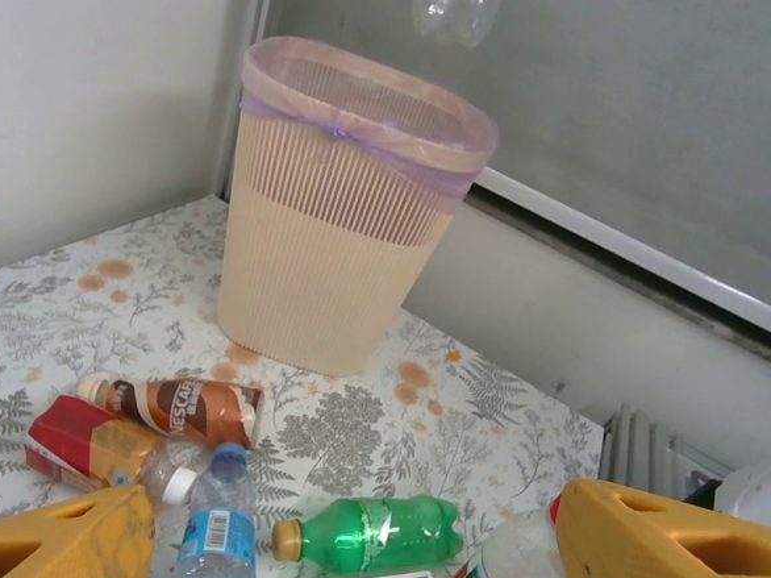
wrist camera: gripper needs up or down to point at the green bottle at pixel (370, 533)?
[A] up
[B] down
B
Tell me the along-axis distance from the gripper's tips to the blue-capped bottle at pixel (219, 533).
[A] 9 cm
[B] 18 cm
B
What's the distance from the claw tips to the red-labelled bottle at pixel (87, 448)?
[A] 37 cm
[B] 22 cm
A
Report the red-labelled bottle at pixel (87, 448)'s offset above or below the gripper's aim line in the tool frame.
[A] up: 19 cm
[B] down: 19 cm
B
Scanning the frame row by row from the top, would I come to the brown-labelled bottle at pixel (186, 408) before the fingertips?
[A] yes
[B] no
A
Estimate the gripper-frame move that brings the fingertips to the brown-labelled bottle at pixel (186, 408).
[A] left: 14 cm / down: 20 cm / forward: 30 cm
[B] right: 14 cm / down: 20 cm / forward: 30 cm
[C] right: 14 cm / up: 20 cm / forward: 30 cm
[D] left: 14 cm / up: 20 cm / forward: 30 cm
A
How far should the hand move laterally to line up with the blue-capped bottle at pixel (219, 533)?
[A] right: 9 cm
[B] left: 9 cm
B
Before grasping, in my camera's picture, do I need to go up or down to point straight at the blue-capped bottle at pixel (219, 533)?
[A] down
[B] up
A
